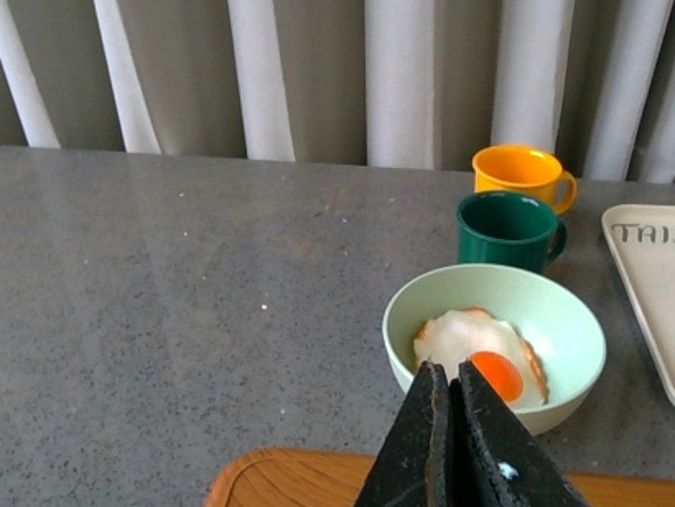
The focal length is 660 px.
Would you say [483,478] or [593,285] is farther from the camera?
[593,285]

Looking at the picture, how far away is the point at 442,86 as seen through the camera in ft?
2.068

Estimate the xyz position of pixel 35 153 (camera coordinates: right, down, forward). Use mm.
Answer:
(-328, -109, 737)

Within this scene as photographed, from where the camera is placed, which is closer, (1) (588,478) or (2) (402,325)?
(1) (588,478)

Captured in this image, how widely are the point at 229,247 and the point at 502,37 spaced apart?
0.316 m

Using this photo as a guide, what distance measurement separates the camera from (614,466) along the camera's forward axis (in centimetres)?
36.3

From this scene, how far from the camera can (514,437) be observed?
0.258 ft

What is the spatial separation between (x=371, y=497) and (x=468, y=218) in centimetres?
43.3

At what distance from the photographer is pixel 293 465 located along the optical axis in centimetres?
35.9

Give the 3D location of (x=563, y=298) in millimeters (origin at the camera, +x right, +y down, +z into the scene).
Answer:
(144, 29, 409)

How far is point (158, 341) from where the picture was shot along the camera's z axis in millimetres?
468

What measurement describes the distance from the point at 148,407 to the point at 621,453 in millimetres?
285

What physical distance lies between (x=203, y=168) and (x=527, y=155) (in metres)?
0.333

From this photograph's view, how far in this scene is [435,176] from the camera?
669mm

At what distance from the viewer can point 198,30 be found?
661 mm

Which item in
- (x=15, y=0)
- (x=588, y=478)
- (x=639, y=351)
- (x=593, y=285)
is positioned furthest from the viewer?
(x=15, y=0)

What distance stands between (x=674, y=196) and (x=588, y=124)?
11.2 cm

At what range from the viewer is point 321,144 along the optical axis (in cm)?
70.6

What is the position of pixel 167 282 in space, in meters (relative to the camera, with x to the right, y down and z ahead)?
(-0.133, 0.022, 0.528)

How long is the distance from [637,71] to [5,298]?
0.574 metres

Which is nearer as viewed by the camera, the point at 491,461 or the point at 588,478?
the point at 491,461

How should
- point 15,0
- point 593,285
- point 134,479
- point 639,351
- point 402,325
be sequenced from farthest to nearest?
1. point 15,0
2. point 593,285
3. point 639,351
4. point 402,325
5. point 134,479

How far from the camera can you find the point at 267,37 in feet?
1.986
